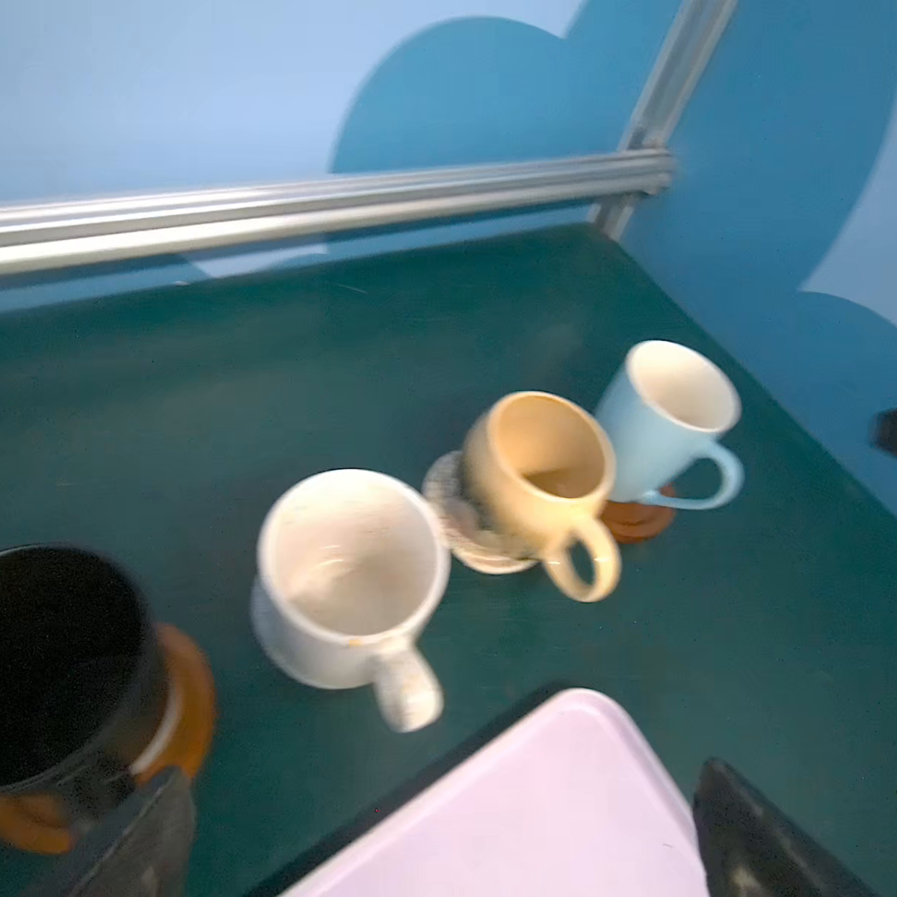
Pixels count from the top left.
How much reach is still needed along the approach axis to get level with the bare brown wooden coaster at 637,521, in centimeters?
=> about 29.6 cm
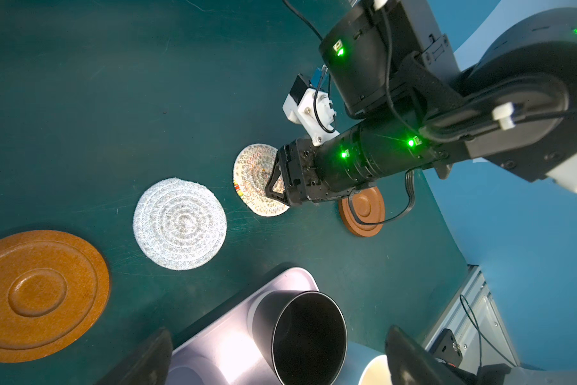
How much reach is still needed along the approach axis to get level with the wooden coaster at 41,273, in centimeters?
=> about 9.9 cm
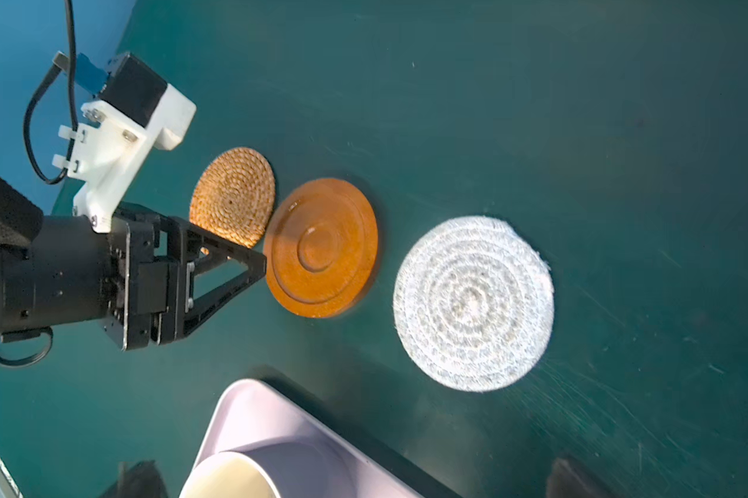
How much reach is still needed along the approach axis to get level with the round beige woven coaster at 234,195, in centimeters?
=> about 31.2 cm
